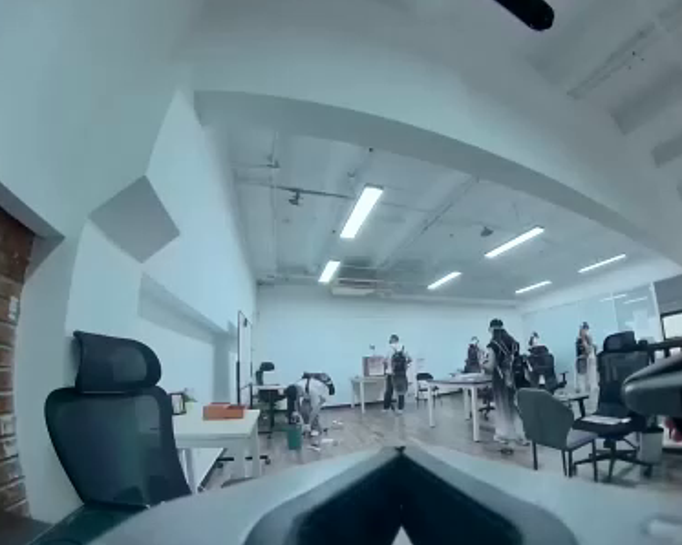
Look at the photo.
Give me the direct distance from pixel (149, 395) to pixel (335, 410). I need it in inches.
roughly 165 in
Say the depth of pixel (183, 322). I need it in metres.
roughly 1.97 m
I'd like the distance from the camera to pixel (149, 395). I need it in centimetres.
roughly 79 cm
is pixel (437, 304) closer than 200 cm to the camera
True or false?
false
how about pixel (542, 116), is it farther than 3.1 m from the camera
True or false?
false
